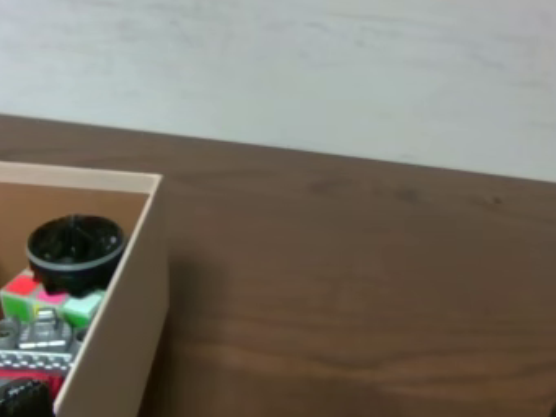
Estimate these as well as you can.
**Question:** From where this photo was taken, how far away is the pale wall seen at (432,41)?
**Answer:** around 0.543 m

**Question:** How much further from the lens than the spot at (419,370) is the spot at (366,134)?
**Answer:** around 0.272 m

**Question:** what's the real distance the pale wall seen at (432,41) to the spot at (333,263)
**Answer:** around 0.270 m

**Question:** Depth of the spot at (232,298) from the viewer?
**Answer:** around 0.378 m

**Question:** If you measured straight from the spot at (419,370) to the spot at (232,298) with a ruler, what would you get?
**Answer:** around 0.138 m

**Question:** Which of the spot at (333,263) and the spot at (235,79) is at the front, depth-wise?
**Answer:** the spot at (333,263)

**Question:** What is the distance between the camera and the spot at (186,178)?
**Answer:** around 0.533 m

